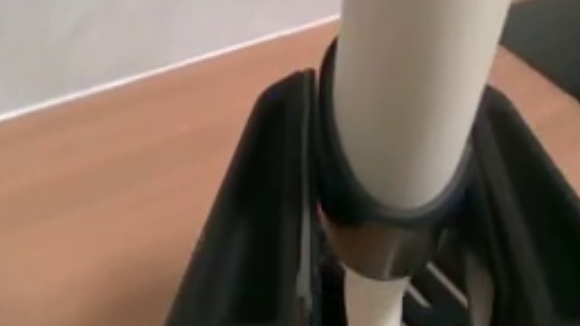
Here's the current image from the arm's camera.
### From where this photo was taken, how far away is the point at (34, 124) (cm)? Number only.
63

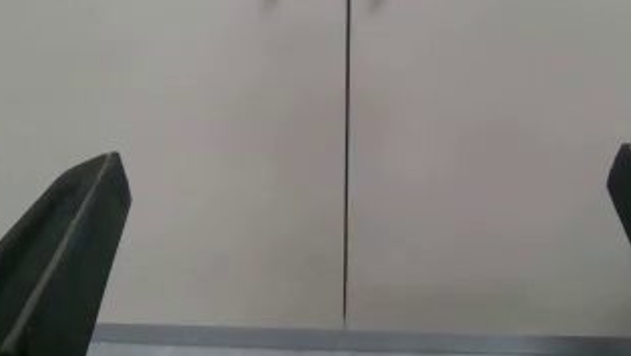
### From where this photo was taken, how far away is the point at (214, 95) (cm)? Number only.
56

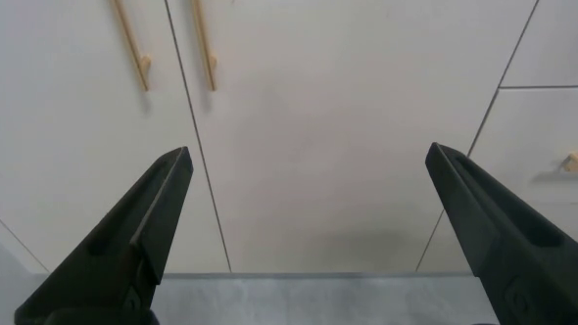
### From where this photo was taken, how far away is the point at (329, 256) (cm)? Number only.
65

